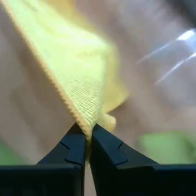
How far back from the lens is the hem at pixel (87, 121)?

I'd estimate 9.4cm.

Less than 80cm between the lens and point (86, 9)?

yes

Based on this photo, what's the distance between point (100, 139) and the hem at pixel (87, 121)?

About 1.6cm, straight-line.

